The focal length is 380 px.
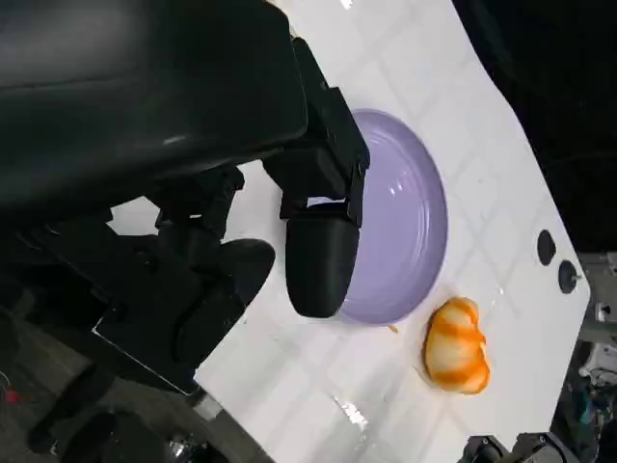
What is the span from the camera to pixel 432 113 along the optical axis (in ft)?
1.459

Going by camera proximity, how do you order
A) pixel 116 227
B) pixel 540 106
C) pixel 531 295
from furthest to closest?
pixel 540 106
pixel 531 295
pixel 116 227

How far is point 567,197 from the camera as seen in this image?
0.893 m

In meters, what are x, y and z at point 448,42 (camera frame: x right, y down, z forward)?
(0.169, -0.239, 0.472)

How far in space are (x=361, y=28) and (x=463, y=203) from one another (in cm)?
23.8

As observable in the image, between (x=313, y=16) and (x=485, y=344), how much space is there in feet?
1.324

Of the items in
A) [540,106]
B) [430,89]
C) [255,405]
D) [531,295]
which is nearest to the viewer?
[255,405]

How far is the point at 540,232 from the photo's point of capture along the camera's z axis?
595mm

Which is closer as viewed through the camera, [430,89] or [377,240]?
[377,240]

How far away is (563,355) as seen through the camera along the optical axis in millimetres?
627

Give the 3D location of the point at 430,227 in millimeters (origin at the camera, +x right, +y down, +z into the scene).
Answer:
(123, -6, 400)

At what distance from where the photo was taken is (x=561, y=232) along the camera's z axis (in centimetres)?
64.6

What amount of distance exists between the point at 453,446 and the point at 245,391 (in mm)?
292

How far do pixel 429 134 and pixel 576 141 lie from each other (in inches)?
22.06

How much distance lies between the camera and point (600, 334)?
122.0cm

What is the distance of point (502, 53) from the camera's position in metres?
0.771

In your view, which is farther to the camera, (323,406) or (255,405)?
(323,406)

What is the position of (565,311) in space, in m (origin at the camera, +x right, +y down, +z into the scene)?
(0.427, 0.133, 0.638)

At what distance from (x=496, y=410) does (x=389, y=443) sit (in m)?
0.207

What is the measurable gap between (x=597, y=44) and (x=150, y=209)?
81.0 centimetres

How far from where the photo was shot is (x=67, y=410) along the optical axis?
0.825 metres

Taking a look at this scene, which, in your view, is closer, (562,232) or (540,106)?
(562,232)

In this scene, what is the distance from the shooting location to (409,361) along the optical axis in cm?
40.0
